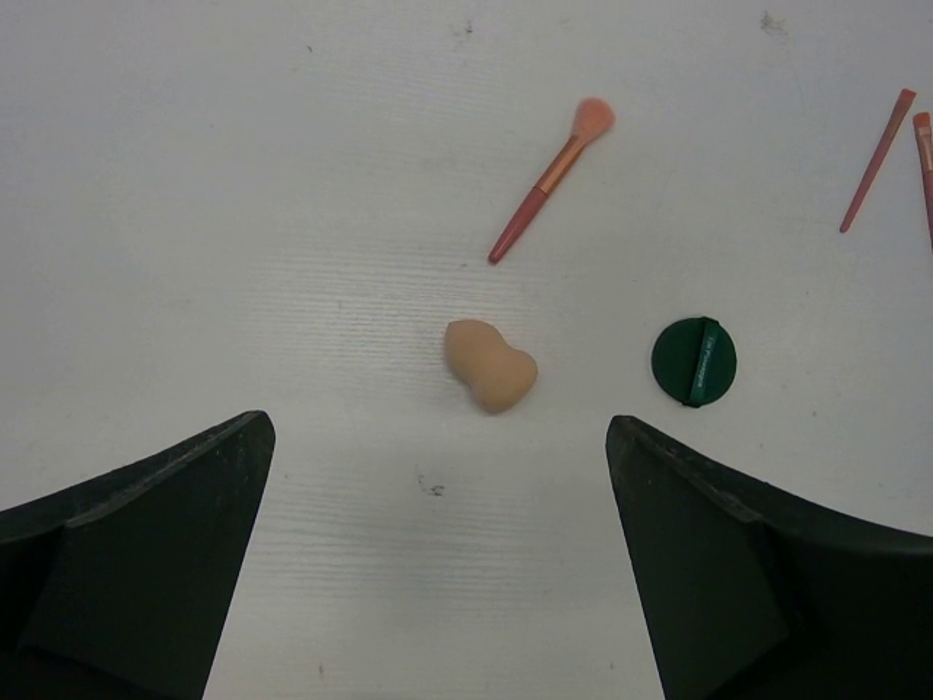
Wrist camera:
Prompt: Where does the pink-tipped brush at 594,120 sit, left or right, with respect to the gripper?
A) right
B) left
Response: A) right

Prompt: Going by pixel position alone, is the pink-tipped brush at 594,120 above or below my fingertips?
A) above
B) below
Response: A) above

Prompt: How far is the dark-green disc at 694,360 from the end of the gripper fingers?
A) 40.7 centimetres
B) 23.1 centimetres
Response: B) 23.1 centimetres

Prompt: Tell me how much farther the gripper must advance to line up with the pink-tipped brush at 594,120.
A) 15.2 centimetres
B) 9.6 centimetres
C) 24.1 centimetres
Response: C) 24.1 centimetres

